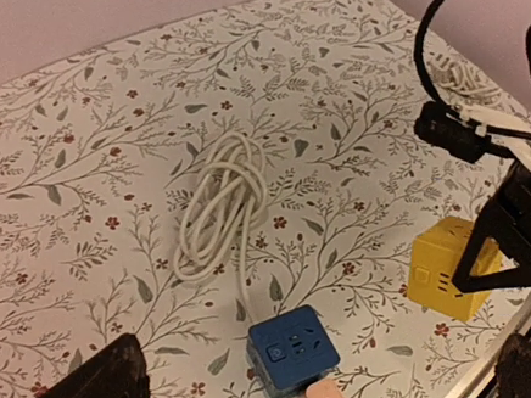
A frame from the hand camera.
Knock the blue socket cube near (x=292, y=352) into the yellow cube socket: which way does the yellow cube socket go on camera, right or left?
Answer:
right
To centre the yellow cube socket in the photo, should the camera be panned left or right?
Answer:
right
